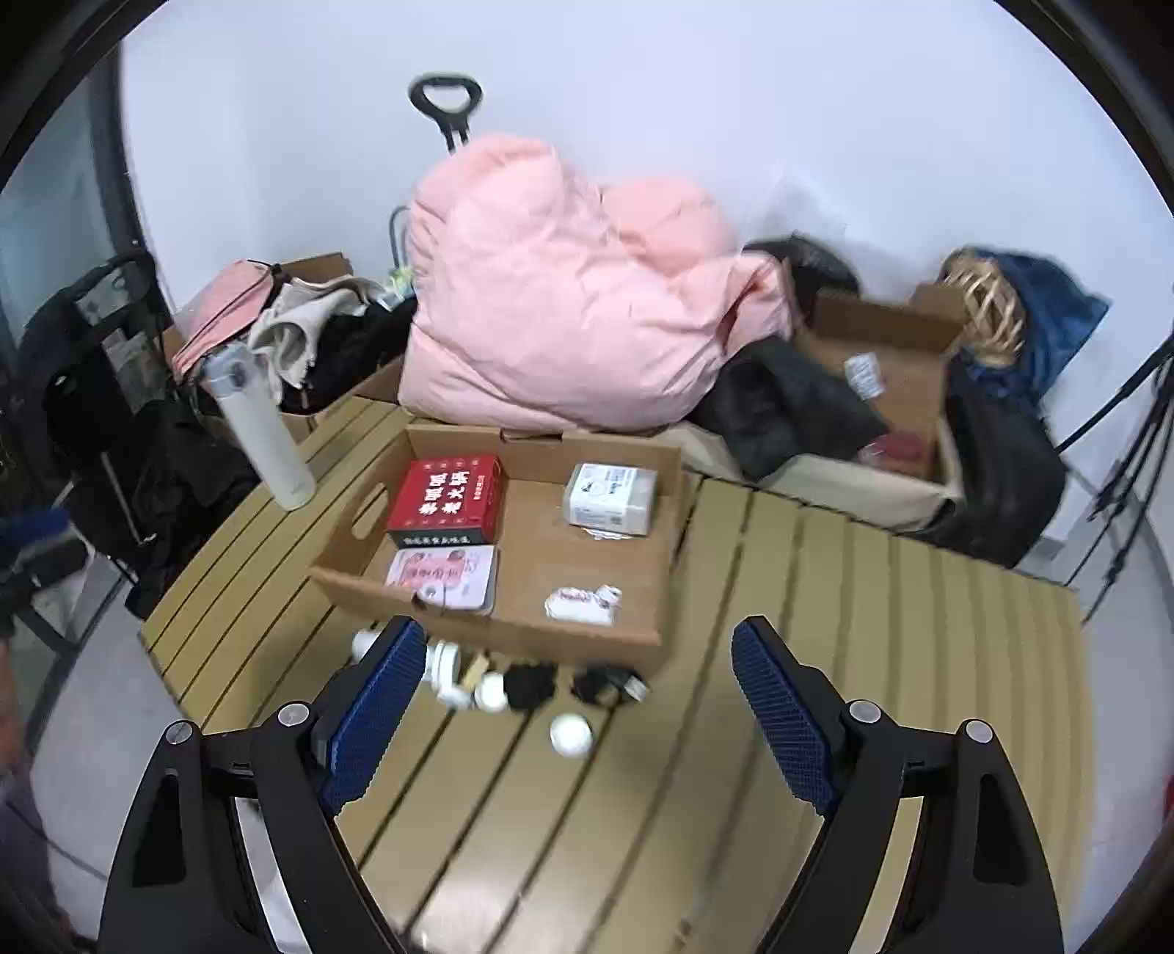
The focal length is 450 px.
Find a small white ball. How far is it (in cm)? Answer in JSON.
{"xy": [571, 736], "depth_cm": 30.3}
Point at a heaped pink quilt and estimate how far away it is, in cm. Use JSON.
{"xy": [557, 309], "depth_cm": 44.5}
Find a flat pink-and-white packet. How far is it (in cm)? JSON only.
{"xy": [444, 577], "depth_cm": 40.1}
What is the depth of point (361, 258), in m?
1.073
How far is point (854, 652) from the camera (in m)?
0.331
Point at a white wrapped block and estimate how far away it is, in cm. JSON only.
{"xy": [613, 495], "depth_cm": 42.1}
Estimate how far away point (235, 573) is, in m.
0.439
